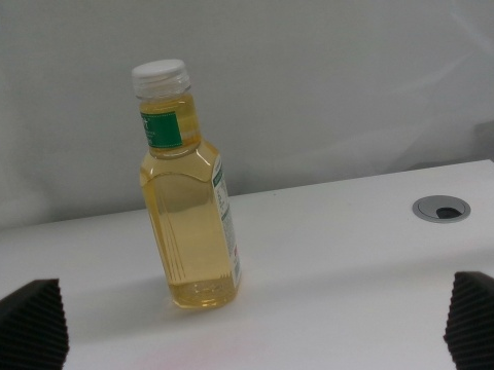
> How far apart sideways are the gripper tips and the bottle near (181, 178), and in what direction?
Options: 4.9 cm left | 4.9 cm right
4.9 cm left
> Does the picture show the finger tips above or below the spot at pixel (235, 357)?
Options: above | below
above
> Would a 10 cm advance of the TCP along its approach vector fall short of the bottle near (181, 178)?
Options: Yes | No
Yes
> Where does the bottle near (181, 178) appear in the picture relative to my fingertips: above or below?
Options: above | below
above
